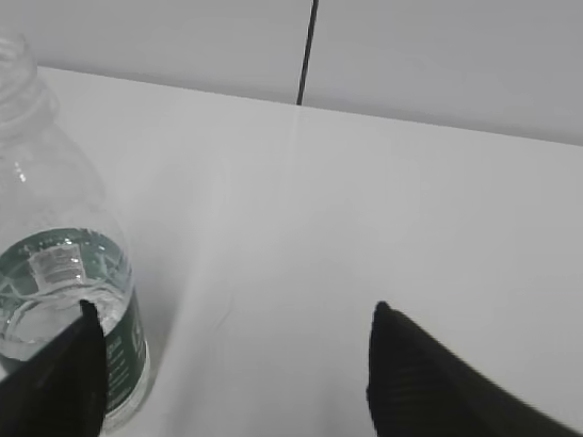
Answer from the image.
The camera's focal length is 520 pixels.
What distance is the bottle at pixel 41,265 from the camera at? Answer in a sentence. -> The depth is 183 mm.
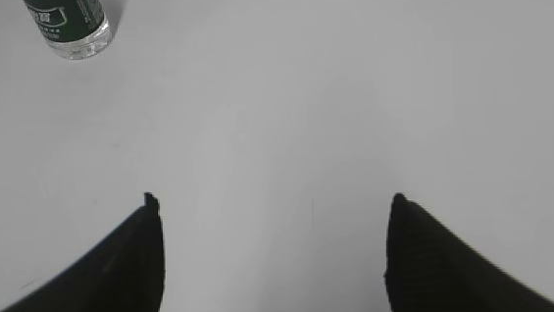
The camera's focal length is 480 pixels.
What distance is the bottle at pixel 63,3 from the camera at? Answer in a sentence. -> The depth is 405 mm.
